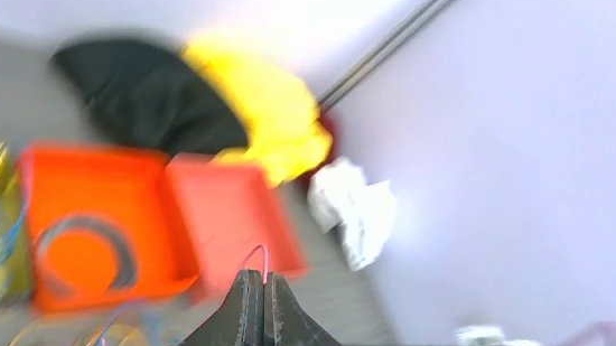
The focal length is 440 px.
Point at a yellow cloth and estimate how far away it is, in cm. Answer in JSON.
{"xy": [272, 102], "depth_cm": 79.0}
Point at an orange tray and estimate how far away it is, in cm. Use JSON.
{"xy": [105, 224], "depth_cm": 55.6}
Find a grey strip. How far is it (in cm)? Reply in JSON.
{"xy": [421, 12], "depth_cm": 83.1}
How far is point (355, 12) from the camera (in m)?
0.792
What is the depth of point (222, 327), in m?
0.091
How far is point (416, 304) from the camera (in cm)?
87.2
